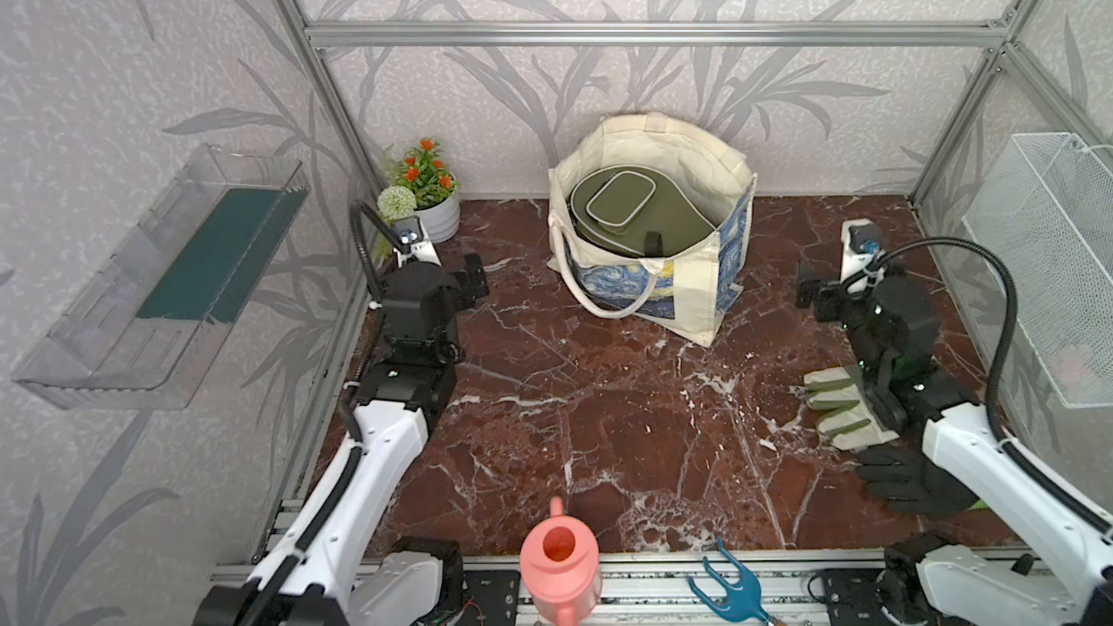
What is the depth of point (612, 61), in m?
1.028
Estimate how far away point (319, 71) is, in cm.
99.2
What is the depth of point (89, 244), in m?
0.600
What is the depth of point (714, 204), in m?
1.011
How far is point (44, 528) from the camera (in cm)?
55.6
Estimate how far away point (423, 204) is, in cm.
107.8
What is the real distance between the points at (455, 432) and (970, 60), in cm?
111.0
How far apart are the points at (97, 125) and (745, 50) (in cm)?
91.4
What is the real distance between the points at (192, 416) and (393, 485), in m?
0.427
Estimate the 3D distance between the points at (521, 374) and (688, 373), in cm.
28.7
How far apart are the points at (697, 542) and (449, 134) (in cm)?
86.9
